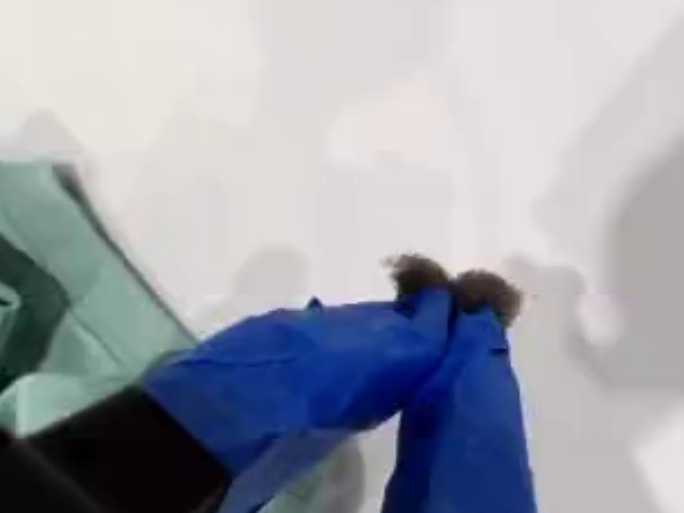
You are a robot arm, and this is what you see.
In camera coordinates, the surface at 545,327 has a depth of twenty-four centimetres.
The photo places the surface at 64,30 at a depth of thirty-one centimetres.
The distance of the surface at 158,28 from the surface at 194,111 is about three centimetres.
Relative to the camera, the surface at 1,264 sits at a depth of twenty-nine centimetres.
